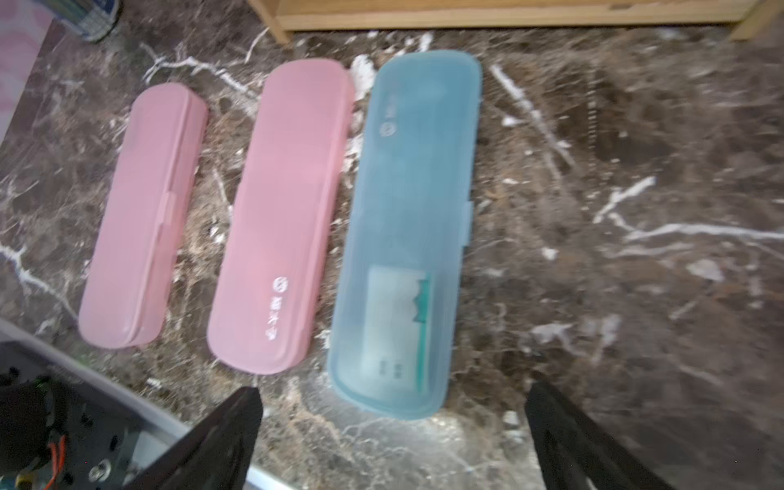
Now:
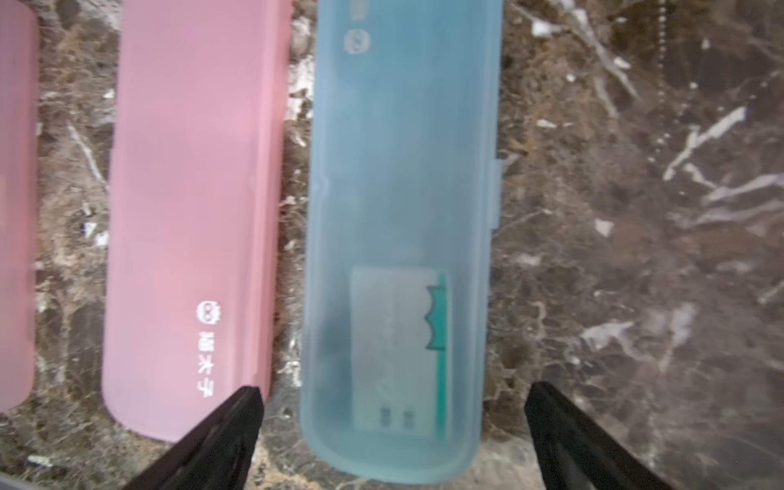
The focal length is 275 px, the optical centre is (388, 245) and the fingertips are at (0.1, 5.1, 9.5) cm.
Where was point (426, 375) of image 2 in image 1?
[411, 340]
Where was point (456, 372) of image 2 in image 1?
[433, 340]
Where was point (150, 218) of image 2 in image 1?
[254, 226]
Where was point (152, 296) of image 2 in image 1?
[247, 273]
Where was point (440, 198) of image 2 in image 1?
[431, 224]
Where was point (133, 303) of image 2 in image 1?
[236, 276]
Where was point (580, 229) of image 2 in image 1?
[533, 253]
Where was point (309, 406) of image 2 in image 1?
[334, 353]
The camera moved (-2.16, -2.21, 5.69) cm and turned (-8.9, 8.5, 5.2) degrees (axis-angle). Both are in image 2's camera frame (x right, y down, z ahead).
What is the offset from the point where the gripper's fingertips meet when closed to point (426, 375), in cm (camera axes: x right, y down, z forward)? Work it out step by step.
In image 1: (411, 340)
Lens distortion: small
With the camera's turn undone = (411, 340) rotated by (8.9, -8.5, -5.2) degrees = (376, 294)
Disparity in y = 294 - 375 = -81 px
Pixels from centre = 294 - 245 = 49 px
Depth = (focal length * move down - pixels from centre * move ahead) / disparity = (275 * (-2.21) - 49 * 5.69) / (-81) = (-607.75 - 278.81) / (-81) = -886.56 / (-81) = 10.9 cm
Right of the camera ~ 1.5 cm
Down from the camera ~ 4.8 cm
Offset = (right, down, depth) - fingertips = (1.5, 4.8, 10.9) - (0.1, 5.1, 9.5) = (1.4, -0.3, 1.4) cm
Would closing now pinch that exact spot? maybe
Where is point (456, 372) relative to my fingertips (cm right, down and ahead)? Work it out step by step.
In image 1: (433, 340)
Lens distortion: small
With the camera's turn undone = (433, 340) rotated by (8.9, -8.5, -5.2) degrees = (397, 291)
Disparity in y = 291 - 372 = -81 px
Pixels from centre = 291 - 245 = 46 px
Depth = (focal length * move down - pixels from centre * move ahead) / disparity = (275 * (-2.21) - 46 * 5.69) / (-81) = (-607.75 - 261.74) / (-81) = -869.49 / (-81) = 10.7 cm
Right of the camera ~ 2.7 cm
Down from the camera ~ 4.6 cm
Offset = (right, down, depth) - fingertips = (2.7, 4.6, 10.7) - (0.1, 5.1, 9.5) = (2.6, -0.5, 1.2) cm
Would closing now pinch that exact spot? maybe
